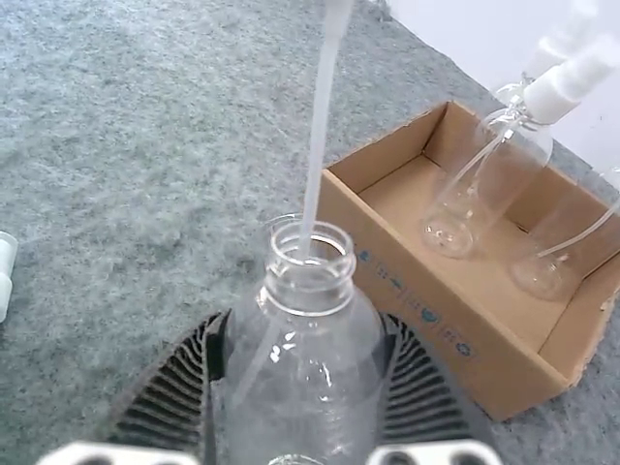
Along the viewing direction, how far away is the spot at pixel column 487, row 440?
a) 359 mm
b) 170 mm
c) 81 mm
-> c)
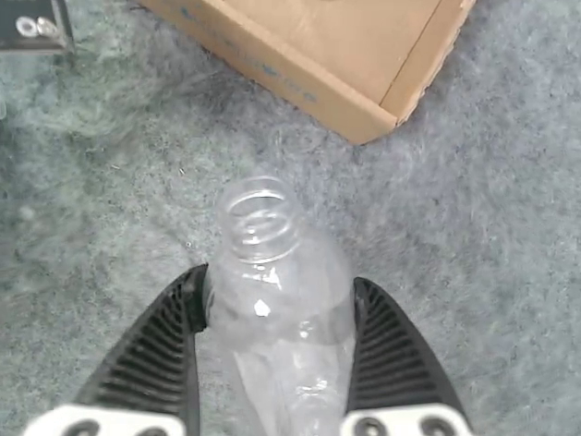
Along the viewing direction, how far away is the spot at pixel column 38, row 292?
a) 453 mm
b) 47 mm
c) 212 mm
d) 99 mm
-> c)
